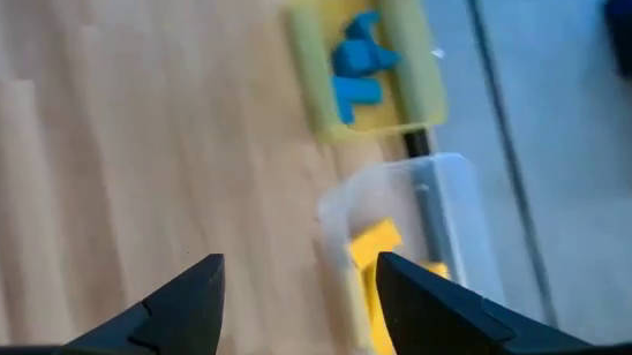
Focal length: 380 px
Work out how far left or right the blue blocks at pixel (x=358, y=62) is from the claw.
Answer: Right by 8.1 cm
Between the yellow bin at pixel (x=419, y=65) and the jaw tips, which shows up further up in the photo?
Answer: The yellow bin at pixel (x=419, y=65)
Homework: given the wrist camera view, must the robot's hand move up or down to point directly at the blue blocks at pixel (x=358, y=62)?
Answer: Up
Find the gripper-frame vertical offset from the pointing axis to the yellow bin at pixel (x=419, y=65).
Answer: Up by 5.5 cm
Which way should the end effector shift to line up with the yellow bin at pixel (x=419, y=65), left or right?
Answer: Right
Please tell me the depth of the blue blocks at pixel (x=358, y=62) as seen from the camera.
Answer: 39.3 cm
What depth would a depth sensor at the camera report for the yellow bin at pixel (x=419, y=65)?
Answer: 40.8 cm
